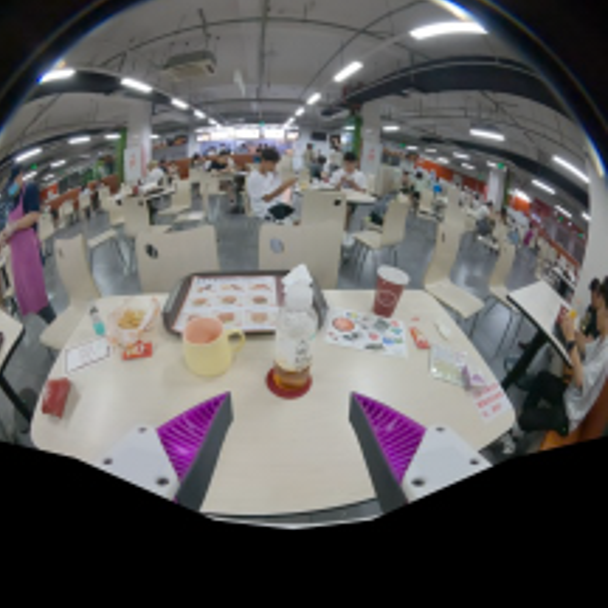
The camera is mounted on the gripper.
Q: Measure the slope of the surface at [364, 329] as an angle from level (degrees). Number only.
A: 1
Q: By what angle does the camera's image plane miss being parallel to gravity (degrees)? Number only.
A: 35
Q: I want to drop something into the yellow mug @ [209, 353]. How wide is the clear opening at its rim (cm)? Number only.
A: 7.9
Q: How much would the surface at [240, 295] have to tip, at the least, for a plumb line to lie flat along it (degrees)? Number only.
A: 89
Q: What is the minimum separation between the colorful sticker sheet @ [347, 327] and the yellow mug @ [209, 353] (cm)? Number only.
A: 20.7
